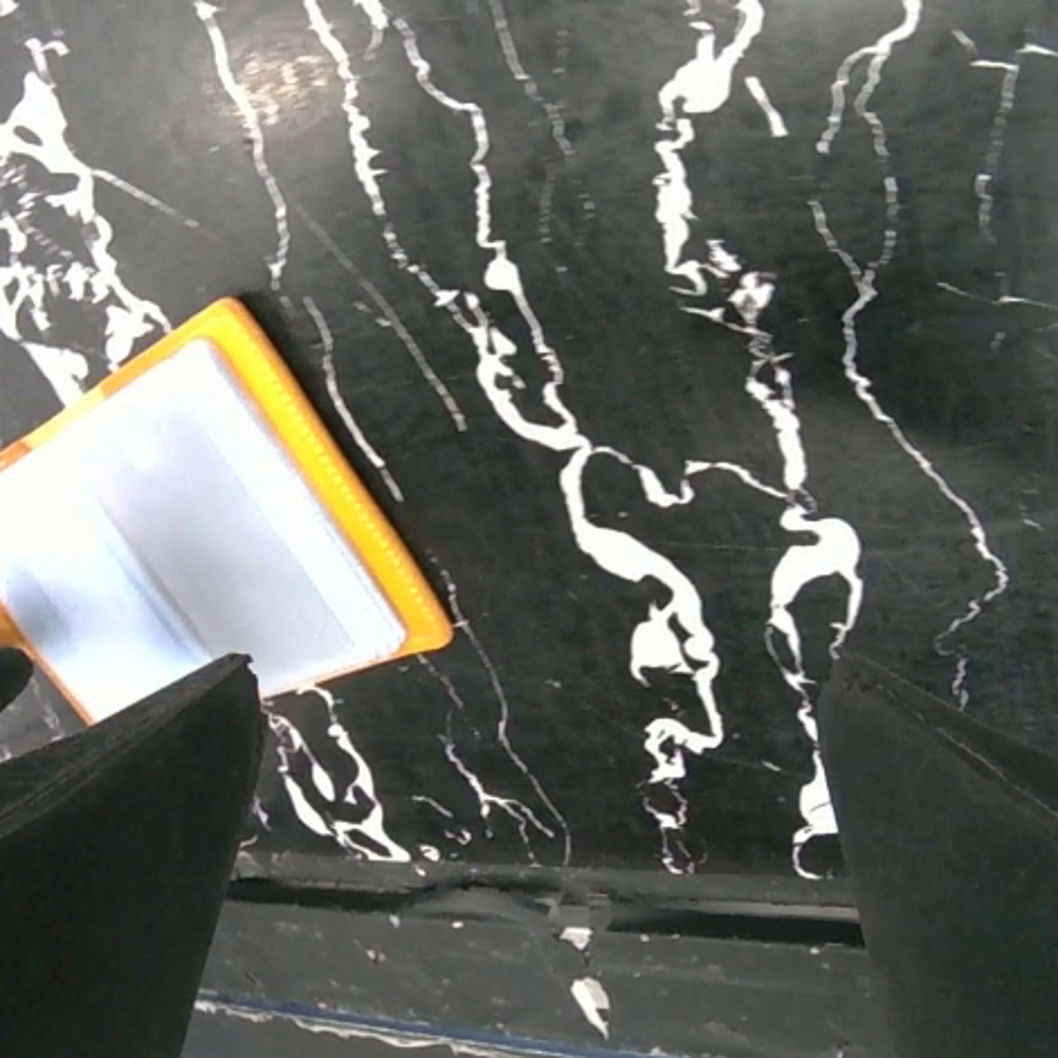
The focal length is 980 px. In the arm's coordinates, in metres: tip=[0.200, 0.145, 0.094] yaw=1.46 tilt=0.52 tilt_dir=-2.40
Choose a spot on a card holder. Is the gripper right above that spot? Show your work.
Card holder: at (180, 529)
Going straight down, the gripper lands at: (684, 458)
Gap right in the image: about -0.135 m
Gap up in the image: about -0.040 m
Image right, in the arm's axes = (cos(yaw), sin(yaw)) = (cos(1.46), sin(1.46)) = (0.111, 0.994)
Image up, in the arm's axes = (-sin(yaw), cos(yaw)) = (-0.994, 0.111)
Move = gap right * image right + gap up * image up = -0.135 * (0.111, 0.994) + (-0.040) * (-0.994, 0.111) = (0.025, -0.139) m
Goal = tip + move = (0.200, 0.145) + (0.025, -0.139) = (0.225, 0.006) m
Length of the move = sqrt(0.025^2 + (-0.139)^2) = 0.141 m
Lined up (within 0.02 m)? 0.141 >= 0.02, so no
